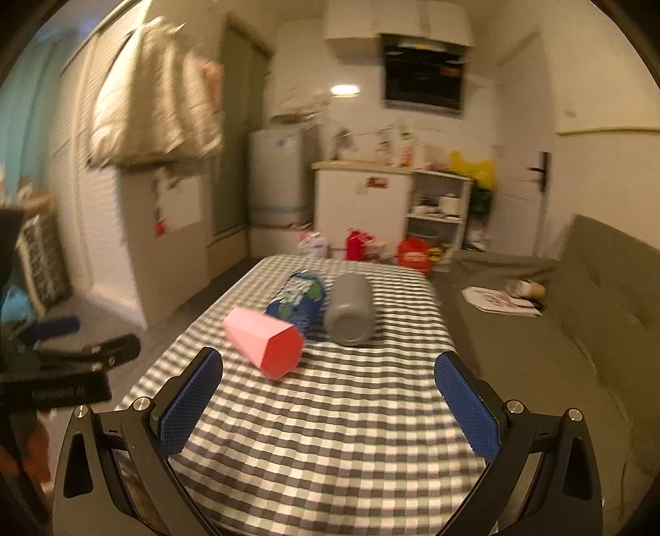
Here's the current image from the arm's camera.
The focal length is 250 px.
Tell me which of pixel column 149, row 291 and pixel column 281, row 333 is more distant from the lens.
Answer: pixel column 149, row 291
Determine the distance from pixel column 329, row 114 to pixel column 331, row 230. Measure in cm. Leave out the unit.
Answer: 113
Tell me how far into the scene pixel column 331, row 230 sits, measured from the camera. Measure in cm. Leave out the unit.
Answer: 202
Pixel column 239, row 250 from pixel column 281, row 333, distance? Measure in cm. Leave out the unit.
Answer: 191
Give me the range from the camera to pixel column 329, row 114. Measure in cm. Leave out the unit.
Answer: 202
